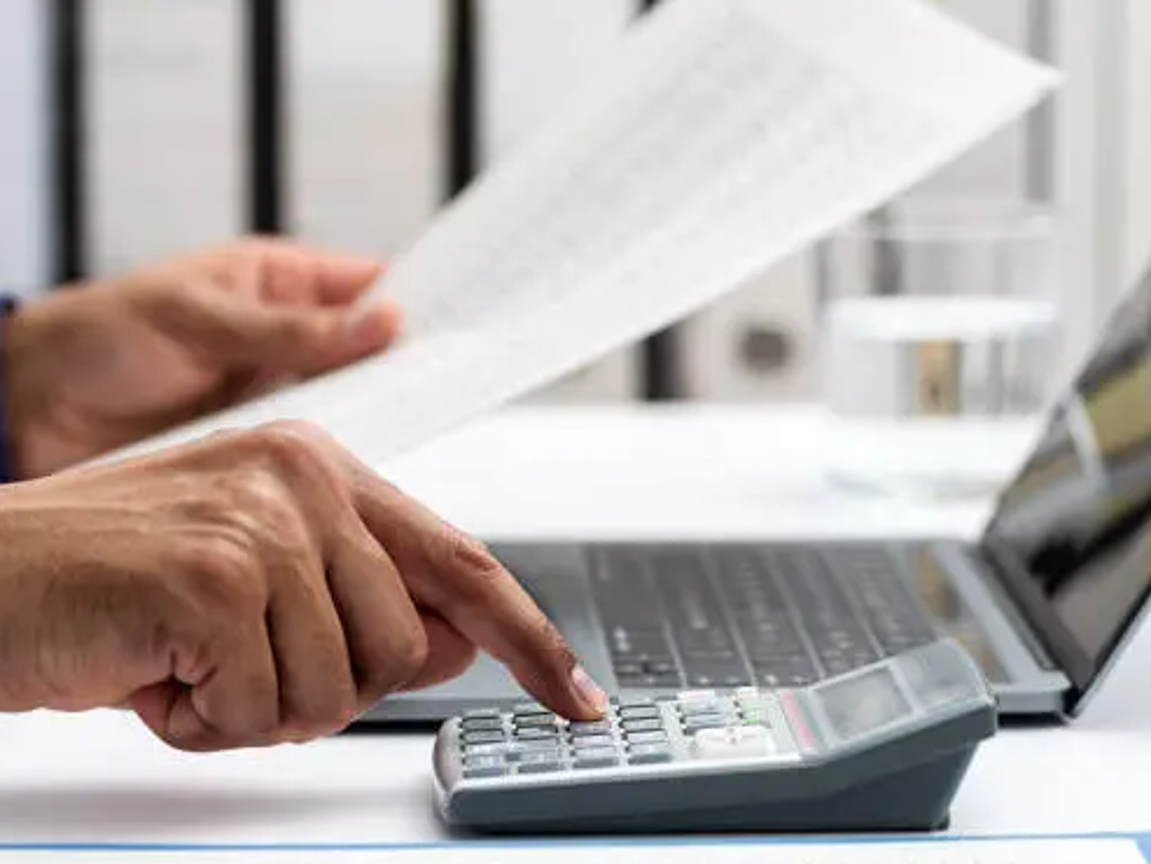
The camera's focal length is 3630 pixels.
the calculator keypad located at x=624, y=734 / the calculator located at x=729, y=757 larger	The calculator.
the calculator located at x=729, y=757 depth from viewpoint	98.3 cm.
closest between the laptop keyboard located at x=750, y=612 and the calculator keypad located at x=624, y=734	The calculator keypad.
